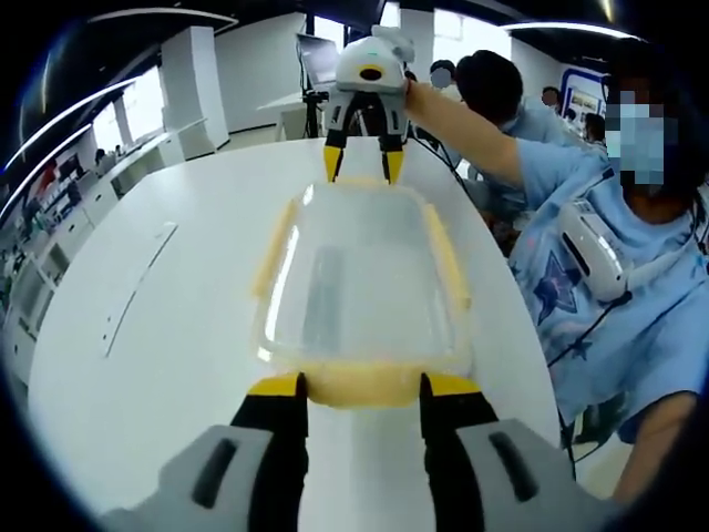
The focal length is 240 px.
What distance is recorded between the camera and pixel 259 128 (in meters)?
3.836

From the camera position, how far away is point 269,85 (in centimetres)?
317.5

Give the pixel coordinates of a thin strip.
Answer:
(133, 294)

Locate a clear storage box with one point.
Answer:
(360, 277)

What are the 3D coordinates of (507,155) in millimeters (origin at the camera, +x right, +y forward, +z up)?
(266, 324, 195)

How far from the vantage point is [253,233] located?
1.067ft

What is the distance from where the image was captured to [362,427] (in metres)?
0.155

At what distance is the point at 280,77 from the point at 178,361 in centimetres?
475.4

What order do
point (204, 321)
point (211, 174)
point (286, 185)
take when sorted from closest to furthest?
point (204, 321)
point (286, 185)
point (211, 174)

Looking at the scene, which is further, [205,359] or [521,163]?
[521,163]

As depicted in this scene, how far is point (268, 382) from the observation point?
89 mm

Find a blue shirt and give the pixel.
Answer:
(659,316)

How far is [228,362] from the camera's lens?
0.189m

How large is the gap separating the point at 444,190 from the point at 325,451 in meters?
0.441

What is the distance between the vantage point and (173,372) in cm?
17.1

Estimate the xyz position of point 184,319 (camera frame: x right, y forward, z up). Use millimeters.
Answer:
(-213, 219, -67)

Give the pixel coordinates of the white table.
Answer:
[166, 366]

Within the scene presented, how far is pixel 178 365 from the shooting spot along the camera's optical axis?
7.04 inches

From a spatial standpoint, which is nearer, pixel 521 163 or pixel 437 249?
pixel 437 249

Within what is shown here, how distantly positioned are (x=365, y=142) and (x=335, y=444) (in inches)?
26.90

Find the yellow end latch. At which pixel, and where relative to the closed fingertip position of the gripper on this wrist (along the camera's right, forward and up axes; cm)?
(366,397), offset (0.6, -2.1, -1.6)

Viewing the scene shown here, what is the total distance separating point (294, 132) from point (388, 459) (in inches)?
99.38
